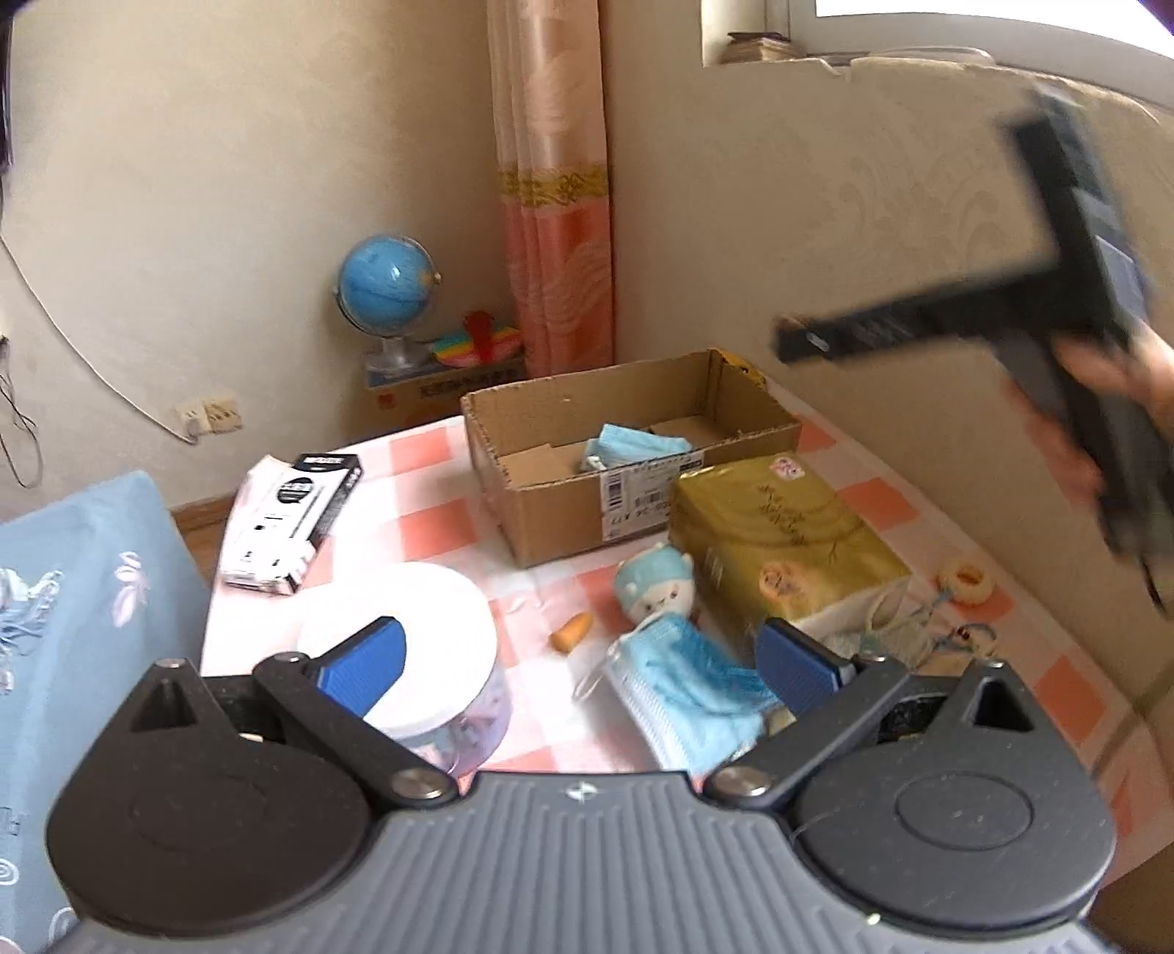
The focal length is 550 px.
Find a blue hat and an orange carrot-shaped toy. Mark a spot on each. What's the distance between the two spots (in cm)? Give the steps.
Blue hat: at (645, 570), depth ≈ 30.3 cm
Orange carrot-shaped toy: at (573, 632), depth ≈ 30.9 cm
Gap in the image plane ≈ 5.5 cm
Depth gap = 30.9 - 30.3 = 0.6 cm
Total distance = √(gap in the image plane² + depth gap²) = √(5.5² + 0.6²) = 5.5 cm
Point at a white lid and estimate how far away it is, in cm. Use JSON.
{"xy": [434, 646], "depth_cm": 23.7}
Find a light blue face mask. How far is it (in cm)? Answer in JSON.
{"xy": [690, 678], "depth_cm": 26.1}
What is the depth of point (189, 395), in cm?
107.3
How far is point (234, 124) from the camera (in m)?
0.78
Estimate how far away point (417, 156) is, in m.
1.00
